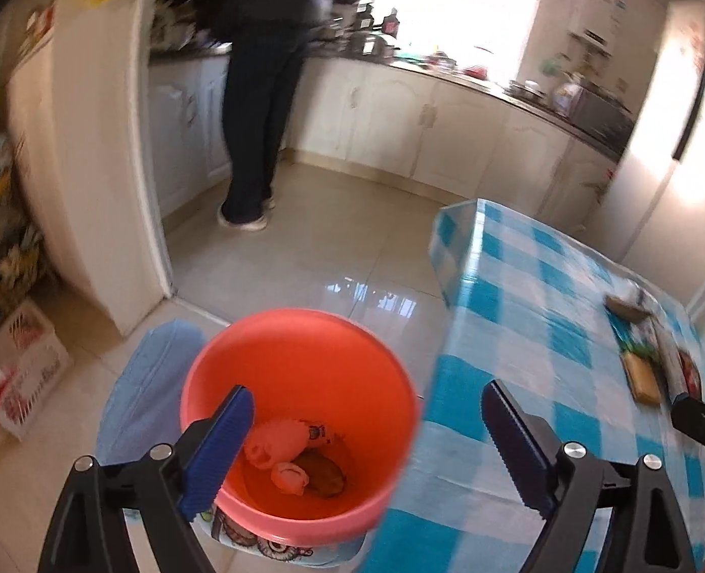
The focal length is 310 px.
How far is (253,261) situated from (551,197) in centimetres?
162.7

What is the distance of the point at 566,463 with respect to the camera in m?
0.057

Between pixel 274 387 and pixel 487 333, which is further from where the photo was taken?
pixel 274 387

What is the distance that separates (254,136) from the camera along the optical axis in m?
1.056

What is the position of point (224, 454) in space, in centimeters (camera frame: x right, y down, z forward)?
(-4.2, 5.3, 8.3)

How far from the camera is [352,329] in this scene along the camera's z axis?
31.5 centimetres

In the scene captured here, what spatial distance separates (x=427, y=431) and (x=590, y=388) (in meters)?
0.172

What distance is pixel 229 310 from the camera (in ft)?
3.089

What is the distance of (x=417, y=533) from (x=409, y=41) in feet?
7.829

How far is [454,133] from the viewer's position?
150.2 cm

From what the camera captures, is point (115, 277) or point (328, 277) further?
point (328, 277)

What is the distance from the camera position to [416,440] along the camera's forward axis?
15.5cm

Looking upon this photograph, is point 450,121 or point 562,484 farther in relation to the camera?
point 450,121

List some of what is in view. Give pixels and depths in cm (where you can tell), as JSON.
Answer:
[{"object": "white basket", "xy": [17, 367]}, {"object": "blue cushioned stool", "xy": [144, 377], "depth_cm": 25.9}, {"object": "brown round husk", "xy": [324, 478], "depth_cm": 34.3}, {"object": "orange bucket", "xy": [301, 357], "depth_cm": 32.5}, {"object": "fridge", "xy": [701, 124]}, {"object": "pale bottle", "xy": [276, 445], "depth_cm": 34.0}]

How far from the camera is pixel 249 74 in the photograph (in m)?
0.880

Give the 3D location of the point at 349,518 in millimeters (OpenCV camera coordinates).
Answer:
(-4, 162, 174)

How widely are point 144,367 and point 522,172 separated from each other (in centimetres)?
184.4

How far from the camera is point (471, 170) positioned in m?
1.598
